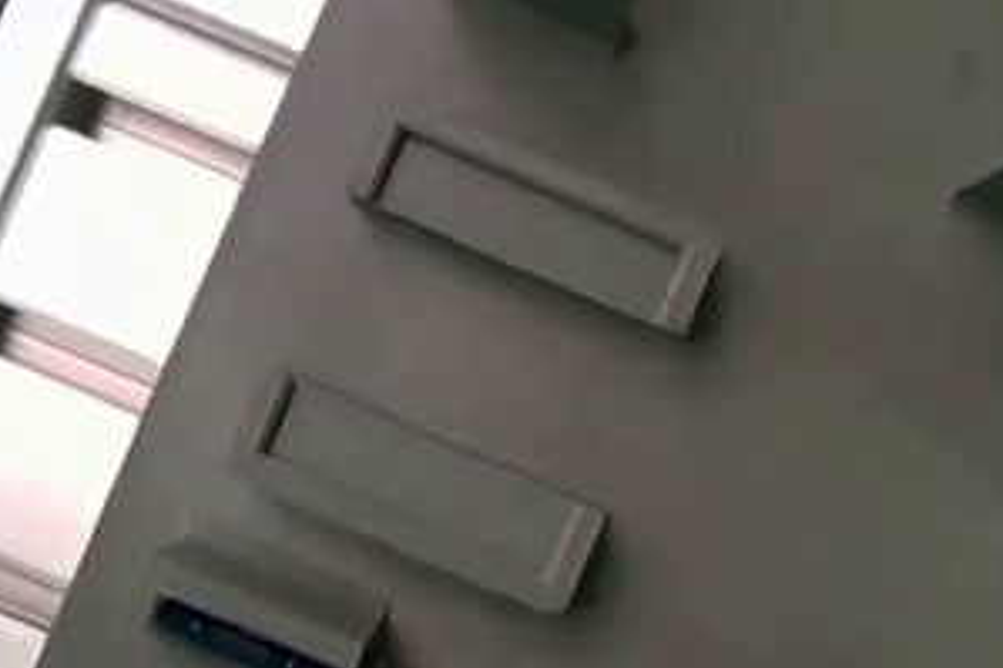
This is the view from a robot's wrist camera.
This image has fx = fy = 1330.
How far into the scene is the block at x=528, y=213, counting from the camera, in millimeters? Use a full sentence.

Looking through the camera, the block at x=528, y=213 is about 210 mm away.

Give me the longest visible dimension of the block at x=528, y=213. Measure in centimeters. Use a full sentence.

The object referred to as the block at x=528, y=213 is roughly 5.5 cm long.

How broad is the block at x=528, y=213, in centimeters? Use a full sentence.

The block at x=528, y=213 has a width of 1.8 cm.

